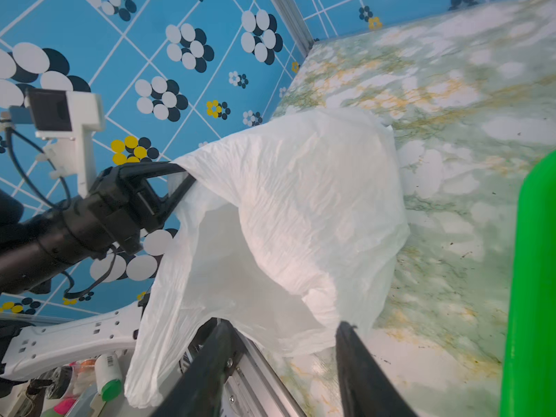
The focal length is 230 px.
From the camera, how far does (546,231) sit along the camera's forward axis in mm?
192

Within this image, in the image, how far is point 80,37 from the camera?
0.46 m

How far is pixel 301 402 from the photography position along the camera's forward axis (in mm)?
338

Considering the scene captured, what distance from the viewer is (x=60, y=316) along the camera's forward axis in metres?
0.60

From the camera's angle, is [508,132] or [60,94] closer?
[60,94]

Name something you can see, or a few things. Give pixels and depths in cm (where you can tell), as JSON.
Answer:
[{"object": "counter", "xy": [470, 109], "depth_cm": 35.1}, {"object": "barcode-like striped label", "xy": [109, 359]}]

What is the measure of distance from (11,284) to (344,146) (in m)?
0.37

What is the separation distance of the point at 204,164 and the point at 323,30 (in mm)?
672

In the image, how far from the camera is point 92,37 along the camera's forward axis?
1.546 feet

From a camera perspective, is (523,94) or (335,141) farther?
(523,94)

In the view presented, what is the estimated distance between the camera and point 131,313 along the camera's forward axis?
0.39 metres

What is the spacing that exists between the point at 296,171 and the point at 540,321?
23.5cm

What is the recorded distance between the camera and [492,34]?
14.72 inches

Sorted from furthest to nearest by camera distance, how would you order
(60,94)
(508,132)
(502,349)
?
1. (508,132)
2. (502,349)
3. (60,94)

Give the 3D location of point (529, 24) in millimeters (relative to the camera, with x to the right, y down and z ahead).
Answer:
(390, -269, 345)

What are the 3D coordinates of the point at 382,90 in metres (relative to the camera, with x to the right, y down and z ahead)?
(0.215, -0.228, 0.470)

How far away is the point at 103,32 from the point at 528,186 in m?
0.72

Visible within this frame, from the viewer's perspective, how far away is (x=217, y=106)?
66.6cm
